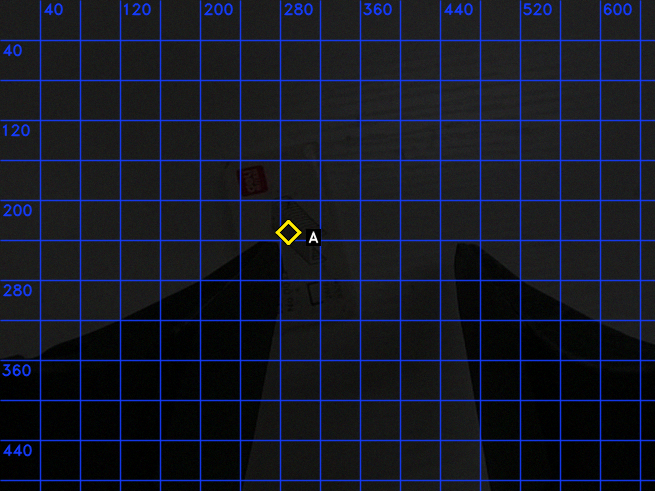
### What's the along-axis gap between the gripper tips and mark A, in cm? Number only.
0.7

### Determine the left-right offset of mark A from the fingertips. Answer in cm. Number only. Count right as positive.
-2.3

